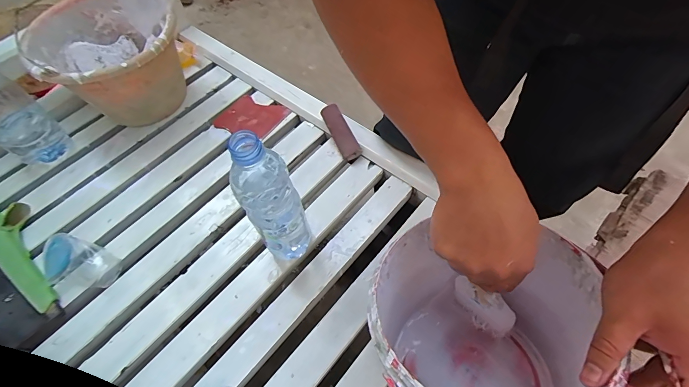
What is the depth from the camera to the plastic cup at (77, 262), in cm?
49.6
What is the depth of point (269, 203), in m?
0.399
